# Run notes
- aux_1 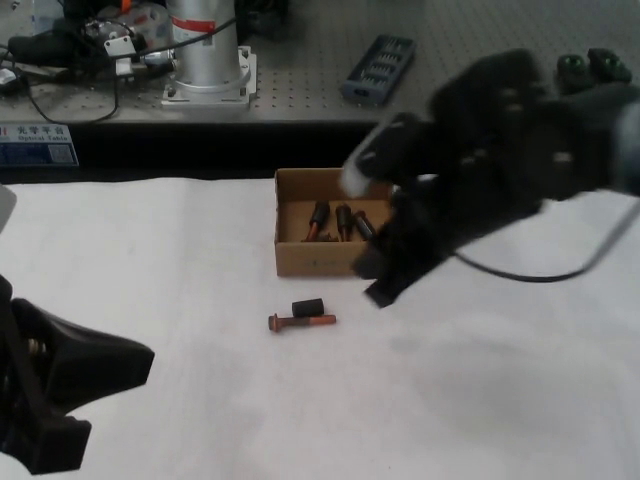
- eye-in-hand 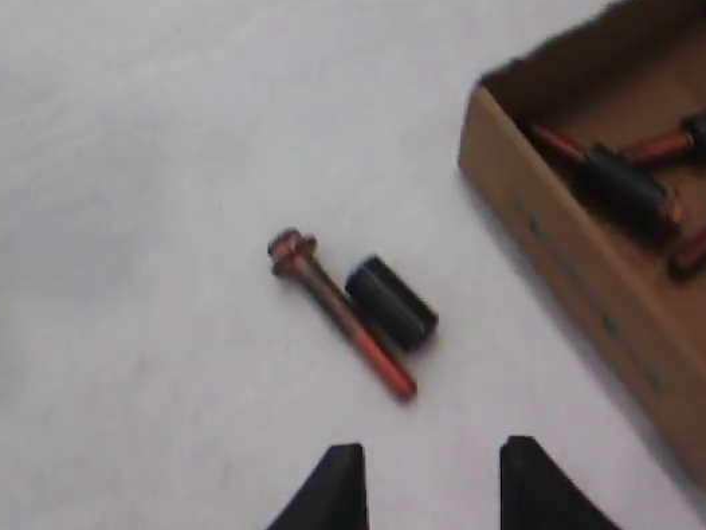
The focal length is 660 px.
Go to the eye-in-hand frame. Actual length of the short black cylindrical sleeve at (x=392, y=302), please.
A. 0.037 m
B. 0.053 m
A
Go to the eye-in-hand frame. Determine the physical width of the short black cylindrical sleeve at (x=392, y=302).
0.017 m.
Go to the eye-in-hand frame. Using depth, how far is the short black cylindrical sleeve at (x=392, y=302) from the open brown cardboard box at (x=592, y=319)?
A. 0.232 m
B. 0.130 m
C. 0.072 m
C
